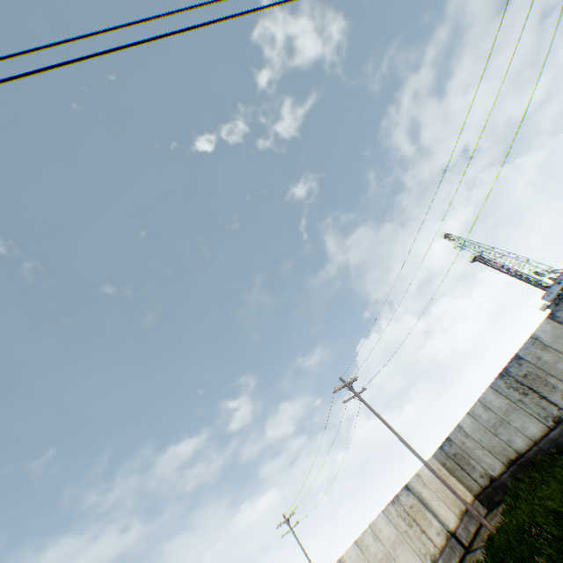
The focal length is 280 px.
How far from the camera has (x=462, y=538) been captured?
50.4 feet

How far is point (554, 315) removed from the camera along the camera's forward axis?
42.8 ft

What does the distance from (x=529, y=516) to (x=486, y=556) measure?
2.39m

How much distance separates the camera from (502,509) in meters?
13.8

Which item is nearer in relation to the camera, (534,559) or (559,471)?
(534,559)

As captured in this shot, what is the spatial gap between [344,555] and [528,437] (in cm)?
1117

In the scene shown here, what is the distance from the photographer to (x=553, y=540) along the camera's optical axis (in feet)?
26.7

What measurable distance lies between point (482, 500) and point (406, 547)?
20.3 feet

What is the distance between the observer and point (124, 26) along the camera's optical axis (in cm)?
323

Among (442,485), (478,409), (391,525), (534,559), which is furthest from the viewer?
(442,485)

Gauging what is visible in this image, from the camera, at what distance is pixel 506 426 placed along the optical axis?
1538 cm

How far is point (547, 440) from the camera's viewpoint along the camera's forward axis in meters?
14.0

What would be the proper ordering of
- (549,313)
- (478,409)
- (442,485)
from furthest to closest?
(442,485) > (478,409) > (549,313)

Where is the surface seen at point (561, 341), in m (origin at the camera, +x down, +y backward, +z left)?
(2.79, -13.02, -12.95)

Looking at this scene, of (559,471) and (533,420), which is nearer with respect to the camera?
(559,471)

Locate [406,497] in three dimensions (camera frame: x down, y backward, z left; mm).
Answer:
(12802, -16688, -7431)

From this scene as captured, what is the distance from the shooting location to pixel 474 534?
16.2m

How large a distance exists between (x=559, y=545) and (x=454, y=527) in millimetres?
10906

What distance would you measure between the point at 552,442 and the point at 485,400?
300cm

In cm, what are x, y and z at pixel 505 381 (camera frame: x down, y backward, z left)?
(534, -1506, -1198)

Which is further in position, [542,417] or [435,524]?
[435,524]

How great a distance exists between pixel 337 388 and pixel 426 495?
8.07 meters

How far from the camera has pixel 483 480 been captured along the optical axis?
1683cm
